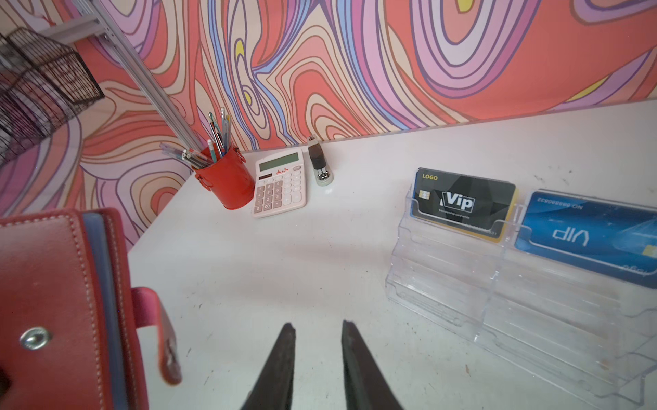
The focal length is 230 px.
Operator: how far ahead of the gripper tips is the calculator located at (279, 195) along its axis
Answer in cm. Format: JSON
Robot: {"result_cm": 37}
Operator: If I wanted my jaws lined up with the calculator located at (279, 195), how far would I slide sideways in cm? Format: JSON Use signs: + is right.
Robot: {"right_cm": -7}
